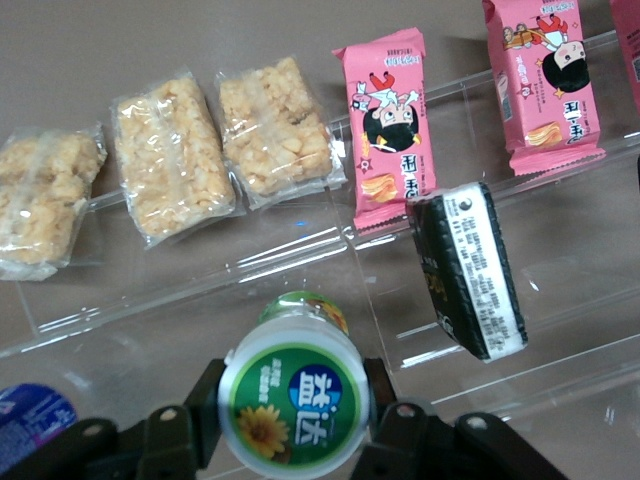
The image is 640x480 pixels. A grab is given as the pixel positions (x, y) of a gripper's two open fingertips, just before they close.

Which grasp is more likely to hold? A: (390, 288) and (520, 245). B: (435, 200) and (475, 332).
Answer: A

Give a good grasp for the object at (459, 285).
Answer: [[455, 176], [471, 357]]

